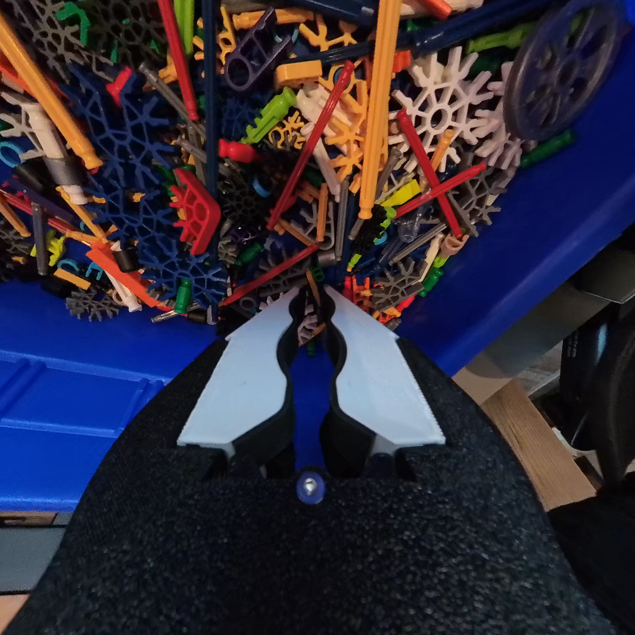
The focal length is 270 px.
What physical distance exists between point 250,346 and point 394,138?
96 millimetres

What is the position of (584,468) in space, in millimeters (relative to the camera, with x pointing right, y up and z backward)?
(565, -319, -562)

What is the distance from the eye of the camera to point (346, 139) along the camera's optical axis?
3.87 inches

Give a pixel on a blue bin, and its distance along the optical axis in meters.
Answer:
(103, 343), 0.130 meters

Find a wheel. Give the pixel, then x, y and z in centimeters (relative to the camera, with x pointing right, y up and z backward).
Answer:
[563,68], at (8.5, 8.6, -9.2)

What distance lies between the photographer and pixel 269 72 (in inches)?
3.55

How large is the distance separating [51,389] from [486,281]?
196 mm

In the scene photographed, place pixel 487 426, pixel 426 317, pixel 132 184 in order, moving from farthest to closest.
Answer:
pixel 426 317, pixel 132 184, pixel 487 426

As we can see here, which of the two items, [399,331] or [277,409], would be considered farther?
[399,331]

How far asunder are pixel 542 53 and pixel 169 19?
118 millimetres

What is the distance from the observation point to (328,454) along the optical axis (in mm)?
134

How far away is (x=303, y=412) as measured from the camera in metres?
0.15

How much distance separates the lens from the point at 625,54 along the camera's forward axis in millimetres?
92

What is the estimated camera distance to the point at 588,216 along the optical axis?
0.09m

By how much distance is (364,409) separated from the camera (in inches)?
2.79

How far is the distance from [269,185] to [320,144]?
0.03 meters

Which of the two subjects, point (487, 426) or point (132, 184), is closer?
point (487, 426)

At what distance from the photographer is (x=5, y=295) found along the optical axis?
0.13 metres

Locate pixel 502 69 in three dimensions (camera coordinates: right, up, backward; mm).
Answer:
(65, 87, -93)
